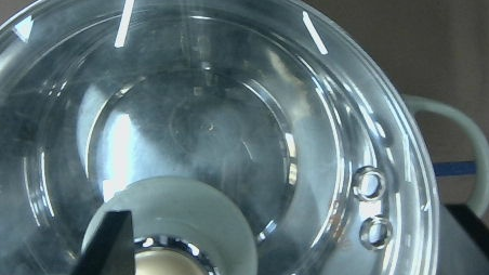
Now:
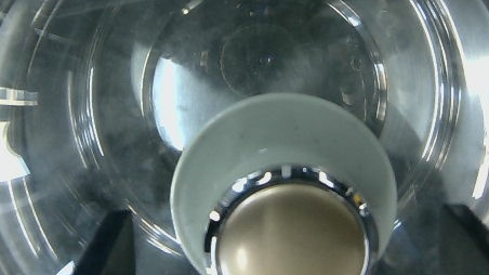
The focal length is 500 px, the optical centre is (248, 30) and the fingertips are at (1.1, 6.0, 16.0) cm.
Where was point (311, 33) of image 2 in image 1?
[230, 108]
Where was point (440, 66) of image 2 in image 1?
[340, 139]
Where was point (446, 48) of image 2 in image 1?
[344, 124]
